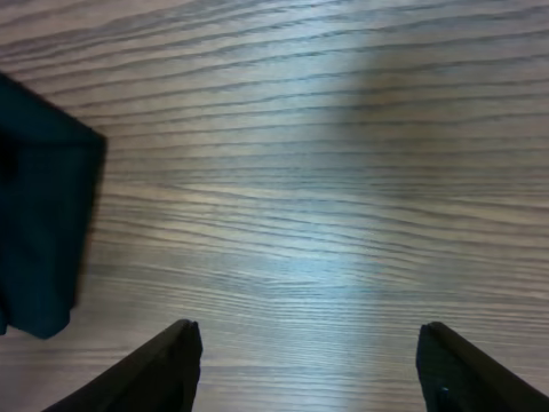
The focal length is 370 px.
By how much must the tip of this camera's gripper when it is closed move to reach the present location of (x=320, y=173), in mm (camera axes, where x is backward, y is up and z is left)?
(-135, 55, -21)

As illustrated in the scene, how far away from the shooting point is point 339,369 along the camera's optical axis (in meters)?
0.305

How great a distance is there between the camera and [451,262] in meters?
0.236

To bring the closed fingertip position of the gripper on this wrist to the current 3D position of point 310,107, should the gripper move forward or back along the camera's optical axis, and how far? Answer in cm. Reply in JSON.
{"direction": "forward", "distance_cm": 11.9}

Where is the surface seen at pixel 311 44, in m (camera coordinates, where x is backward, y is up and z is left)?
(-0.198, 0.087, -0.020)

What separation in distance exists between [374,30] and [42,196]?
249 mm

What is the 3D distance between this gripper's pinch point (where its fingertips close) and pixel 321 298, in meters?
0.185

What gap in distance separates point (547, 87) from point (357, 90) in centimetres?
9.8

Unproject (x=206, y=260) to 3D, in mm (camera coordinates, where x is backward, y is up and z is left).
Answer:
(-284, -41, 50)

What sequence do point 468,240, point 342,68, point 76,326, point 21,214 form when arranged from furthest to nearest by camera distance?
point 76,326 > point 21,214 > point 468,240 > point 342,68

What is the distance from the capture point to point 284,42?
201 millimetres

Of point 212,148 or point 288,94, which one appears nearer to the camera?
point 288,94

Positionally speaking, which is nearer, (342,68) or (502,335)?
(342,68)

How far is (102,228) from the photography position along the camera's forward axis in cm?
29.3

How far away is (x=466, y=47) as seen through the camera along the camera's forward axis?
18.0cm

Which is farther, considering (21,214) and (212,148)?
(21,214)

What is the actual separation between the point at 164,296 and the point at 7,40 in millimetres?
203

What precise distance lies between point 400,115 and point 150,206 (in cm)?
18.1

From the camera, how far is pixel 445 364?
0.074 m

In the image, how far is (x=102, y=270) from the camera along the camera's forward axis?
314 millimetres

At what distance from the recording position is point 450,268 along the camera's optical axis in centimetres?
23.8

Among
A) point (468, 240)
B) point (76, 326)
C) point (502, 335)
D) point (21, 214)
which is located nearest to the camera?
point (468, 240)

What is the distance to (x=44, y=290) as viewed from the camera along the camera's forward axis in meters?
0.326

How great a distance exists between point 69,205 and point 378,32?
236mm

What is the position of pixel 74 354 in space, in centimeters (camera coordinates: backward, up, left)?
(-37.5, -14.3, 19.2)

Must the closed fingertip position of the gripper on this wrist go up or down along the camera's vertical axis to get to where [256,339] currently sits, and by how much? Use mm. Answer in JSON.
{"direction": "down", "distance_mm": 76}

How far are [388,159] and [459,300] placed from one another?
11.6cm
